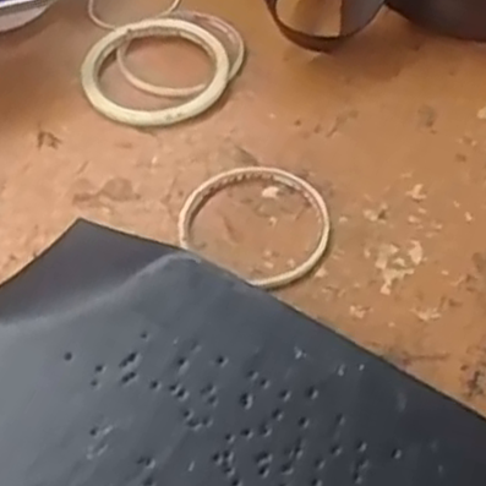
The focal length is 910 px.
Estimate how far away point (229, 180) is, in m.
0.518
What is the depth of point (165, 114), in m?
0.595
